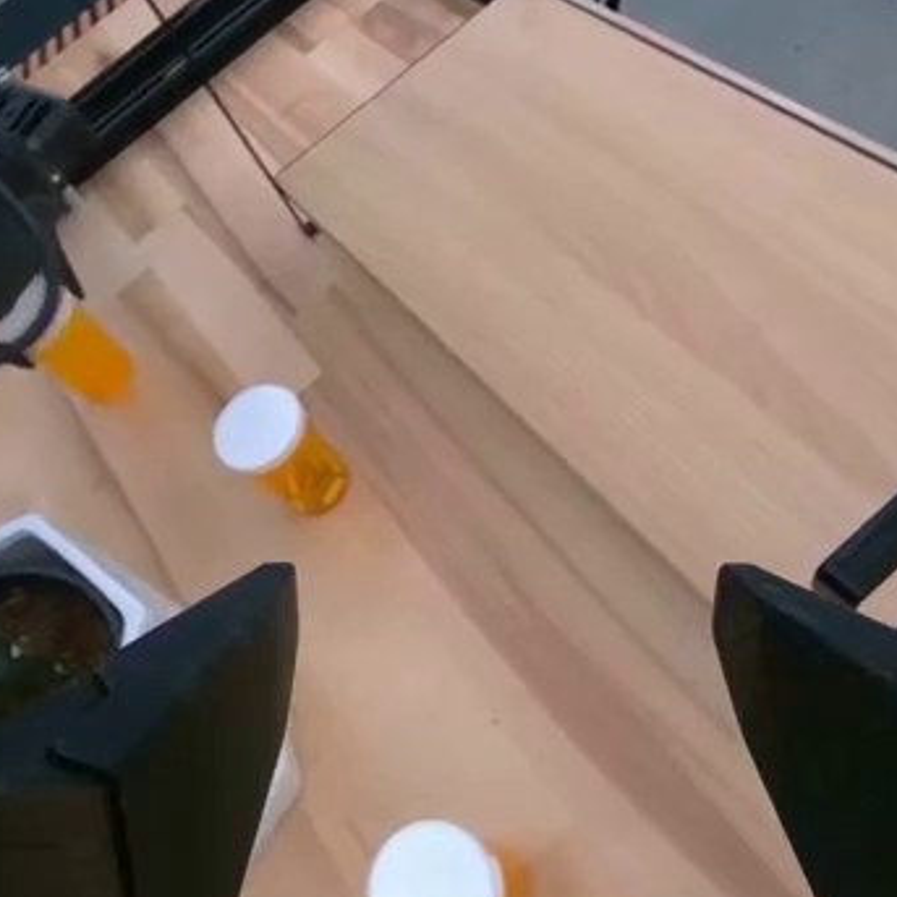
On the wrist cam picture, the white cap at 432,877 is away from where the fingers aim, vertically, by 7.0 inches down.
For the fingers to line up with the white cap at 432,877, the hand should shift 0.4 inches to the left.
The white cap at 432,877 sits 11.1 inches from the camera.
